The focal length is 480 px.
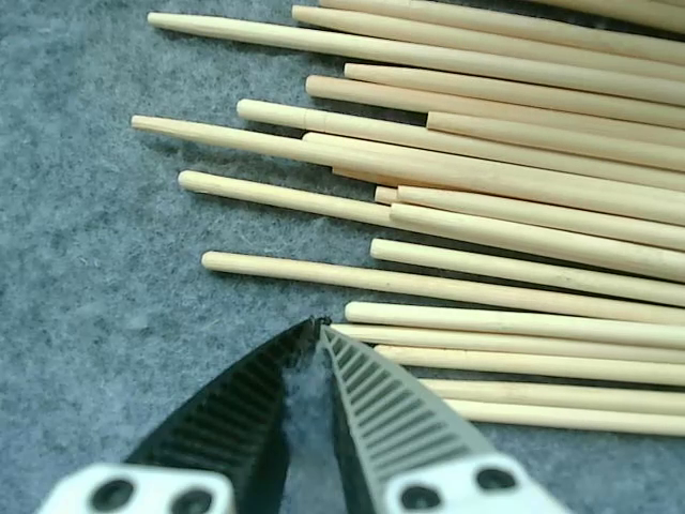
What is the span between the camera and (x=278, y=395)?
10.3 centimetres

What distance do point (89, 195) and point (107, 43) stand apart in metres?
0.046

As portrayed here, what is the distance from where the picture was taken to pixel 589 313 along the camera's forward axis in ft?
0.421

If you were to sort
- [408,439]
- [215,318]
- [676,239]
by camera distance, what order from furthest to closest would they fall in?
1. [215,318]
2. [676,239]
3. [408,439]

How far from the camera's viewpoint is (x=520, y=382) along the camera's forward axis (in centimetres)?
13.4

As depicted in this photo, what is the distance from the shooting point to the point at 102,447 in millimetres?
154

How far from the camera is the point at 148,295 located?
148 millimetres

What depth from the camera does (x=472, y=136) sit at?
0.131 m

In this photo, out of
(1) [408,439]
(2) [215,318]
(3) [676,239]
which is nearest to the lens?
(1) [408,439]

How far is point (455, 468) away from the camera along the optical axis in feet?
0.240

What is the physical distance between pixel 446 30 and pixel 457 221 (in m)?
0.050

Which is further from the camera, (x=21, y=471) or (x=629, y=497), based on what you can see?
(x=21, y=471)

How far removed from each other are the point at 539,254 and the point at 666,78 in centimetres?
5.4

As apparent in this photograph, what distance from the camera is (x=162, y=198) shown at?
0.478 ft

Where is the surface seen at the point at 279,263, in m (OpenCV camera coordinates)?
(-0.018, 0.002, 0.139)

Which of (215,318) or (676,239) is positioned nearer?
(676,239)

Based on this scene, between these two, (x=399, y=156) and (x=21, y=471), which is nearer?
(x=399, y=156)

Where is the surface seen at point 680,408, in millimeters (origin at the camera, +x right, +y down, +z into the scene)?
(89, 40, 126)

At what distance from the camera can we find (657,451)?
0.423 ft

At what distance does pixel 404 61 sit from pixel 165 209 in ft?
0.266

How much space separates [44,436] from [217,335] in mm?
70

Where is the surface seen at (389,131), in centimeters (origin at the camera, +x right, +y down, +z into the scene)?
(1.3, -3.4, 13.1)

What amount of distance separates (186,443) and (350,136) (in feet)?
0.286
